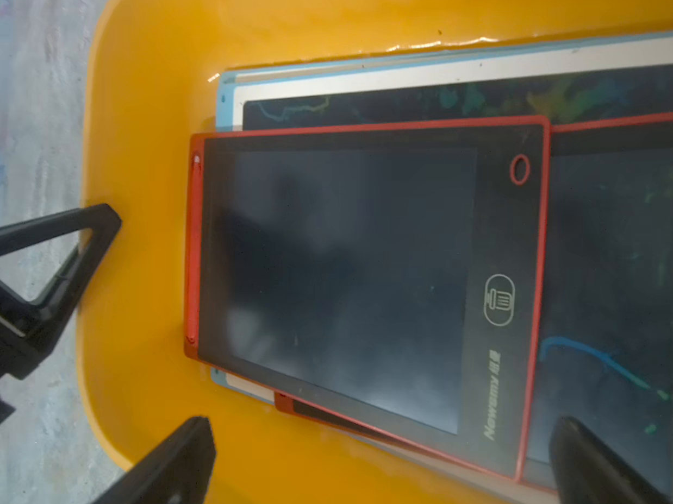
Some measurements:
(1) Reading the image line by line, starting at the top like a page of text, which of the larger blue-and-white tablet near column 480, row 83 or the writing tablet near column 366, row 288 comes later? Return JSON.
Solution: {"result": "the writing tablet"}
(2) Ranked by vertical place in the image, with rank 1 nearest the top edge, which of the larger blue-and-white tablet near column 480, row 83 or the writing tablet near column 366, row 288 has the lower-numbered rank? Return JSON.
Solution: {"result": "the larger blue-and-white tablet"}
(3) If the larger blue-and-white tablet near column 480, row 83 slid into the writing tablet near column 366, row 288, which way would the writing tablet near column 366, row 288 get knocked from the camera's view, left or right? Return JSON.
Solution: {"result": "left"}
